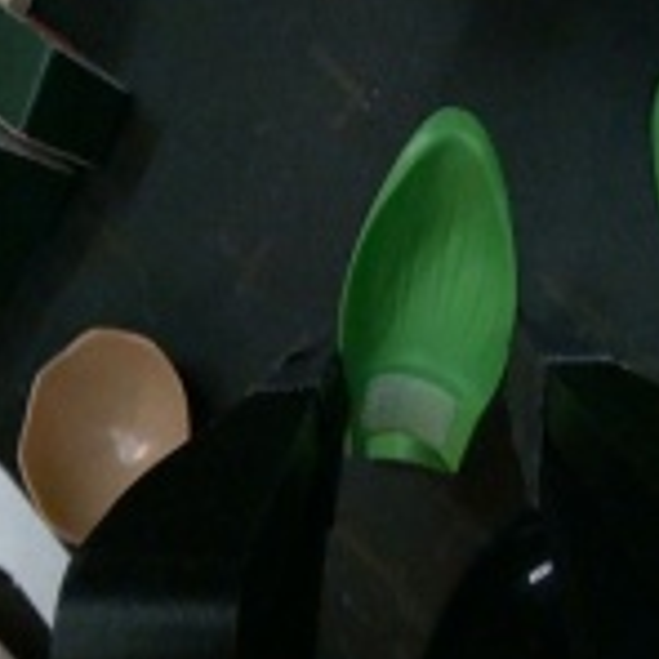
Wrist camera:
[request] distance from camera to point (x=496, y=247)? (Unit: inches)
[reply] ~5.1 in
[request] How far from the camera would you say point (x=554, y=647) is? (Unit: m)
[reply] ~0.179 m
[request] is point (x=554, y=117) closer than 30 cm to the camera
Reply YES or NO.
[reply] YES
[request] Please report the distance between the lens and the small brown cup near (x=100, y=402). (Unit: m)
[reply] ~0.205 m
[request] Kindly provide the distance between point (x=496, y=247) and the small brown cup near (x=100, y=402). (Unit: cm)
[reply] ~12.4 cm
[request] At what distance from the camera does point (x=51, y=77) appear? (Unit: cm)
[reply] ~20.1 cm
